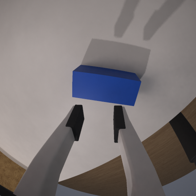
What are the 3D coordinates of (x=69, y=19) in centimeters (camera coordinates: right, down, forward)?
(-4.7, -11.8, 13.2)

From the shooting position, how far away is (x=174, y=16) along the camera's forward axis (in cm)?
10.6

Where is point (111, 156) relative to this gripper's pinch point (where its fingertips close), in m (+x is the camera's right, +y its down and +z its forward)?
(0.035, 0.152, 0.171)

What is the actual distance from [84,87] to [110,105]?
7.3cm

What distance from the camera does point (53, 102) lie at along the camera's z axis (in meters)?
0.21

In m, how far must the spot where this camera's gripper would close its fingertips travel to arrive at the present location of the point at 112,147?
0.19

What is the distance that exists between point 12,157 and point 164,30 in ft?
2.72

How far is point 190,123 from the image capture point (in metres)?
1.15

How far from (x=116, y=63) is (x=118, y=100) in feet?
0.19

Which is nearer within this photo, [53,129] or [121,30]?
[121,30]

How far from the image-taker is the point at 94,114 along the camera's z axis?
8.21 inches

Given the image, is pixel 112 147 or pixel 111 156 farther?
pixel 111 156

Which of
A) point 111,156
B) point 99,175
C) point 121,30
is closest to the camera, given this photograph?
point 121,30

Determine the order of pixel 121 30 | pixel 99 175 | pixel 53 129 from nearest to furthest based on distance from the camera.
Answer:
pixel 121 30, pixel 53 129, pixel 99 175

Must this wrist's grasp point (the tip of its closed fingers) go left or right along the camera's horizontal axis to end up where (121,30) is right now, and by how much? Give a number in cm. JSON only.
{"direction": "right", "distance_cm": 3.1}

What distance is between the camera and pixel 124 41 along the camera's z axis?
0.461ft

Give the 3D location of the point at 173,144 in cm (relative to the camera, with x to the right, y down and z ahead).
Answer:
(125.5, 80.4, 140.1)

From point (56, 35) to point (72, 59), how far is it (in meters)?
0.05

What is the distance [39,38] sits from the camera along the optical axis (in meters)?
0.15

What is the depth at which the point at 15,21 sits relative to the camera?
0.13m

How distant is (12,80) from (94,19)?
211 mm

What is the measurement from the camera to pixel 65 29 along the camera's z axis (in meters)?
0.14

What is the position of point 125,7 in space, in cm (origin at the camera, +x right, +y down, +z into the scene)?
(3.6, -13.0, 11.5)

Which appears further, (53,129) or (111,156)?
(111,156)

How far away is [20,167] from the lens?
49.9cm

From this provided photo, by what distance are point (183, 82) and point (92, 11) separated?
0.20m
